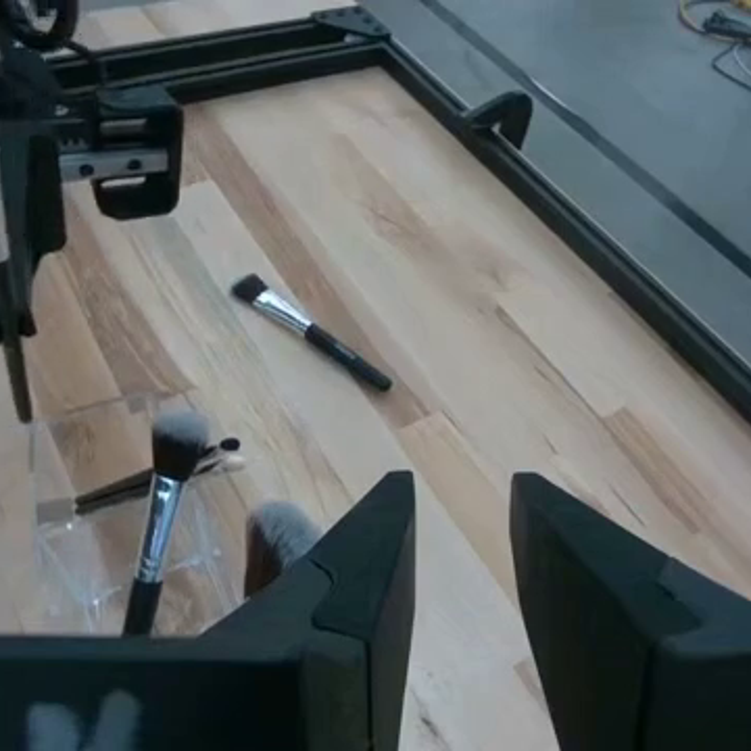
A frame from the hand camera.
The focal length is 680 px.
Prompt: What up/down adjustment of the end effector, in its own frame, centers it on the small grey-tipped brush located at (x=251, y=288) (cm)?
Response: Down: 4.7 centimetres

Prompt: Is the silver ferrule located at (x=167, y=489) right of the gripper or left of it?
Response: Left

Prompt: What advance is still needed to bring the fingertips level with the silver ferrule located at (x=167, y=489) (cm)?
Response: ~13.2 centimetres

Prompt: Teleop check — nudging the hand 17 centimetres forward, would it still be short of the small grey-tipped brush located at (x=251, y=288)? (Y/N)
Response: Y

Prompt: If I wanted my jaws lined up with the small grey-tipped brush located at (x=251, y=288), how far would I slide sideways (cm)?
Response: Left: 11.0 centimetres

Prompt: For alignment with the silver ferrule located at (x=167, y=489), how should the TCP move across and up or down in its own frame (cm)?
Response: Left: 10.0 centimetres, then down: 7.5 centimetres

